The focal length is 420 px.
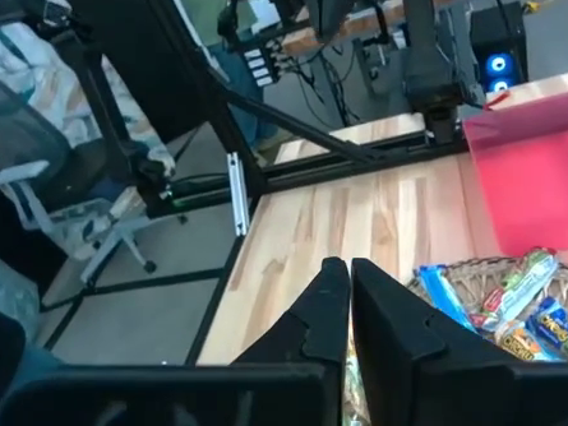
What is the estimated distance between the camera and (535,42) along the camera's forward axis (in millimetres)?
2636

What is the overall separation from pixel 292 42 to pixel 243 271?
49.59 inches

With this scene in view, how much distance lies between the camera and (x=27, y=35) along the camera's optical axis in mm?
2632

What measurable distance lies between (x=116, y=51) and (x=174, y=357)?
7.799 feet

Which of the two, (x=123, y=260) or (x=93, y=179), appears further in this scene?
(x=123, y=260)

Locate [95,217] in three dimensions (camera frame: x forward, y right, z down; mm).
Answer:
(2523, -1104, 25)

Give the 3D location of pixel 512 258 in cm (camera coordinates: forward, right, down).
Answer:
(48.1, 27.7, 5.5)

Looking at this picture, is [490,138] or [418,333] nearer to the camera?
[418,333]

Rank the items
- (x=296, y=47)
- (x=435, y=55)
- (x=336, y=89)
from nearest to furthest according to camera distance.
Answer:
(x=435, y=55)
(x=296, y=47)
(x=336, y=89)

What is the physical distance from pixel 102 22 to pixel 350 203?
9.857ft

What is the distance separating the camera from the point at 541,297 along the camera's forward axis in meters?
0.428

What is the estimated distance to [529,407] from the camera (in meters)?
0.035

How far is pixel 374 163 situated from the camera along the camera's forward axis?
2.397 feet

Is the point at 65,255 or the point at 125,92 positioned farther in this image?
the point at 125,92

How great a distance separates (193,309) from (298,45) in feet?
4.071

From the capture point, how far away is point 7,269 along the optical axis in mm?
2296

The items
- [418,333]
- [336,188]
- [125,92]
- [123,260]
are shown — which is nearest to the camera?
[418,333]

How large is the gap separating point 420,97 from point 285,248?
1.049 feet

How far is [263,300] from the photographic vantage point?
0.610m

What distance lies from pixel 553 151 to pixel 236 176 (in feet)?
1.738

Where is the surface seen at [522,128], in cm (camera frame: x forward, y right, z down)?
(62.6, 37.9, -13.5)

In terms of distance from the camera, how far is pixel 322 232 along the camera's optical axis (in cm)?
67.0

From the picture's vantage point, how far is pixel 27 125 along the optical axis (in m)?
2.422
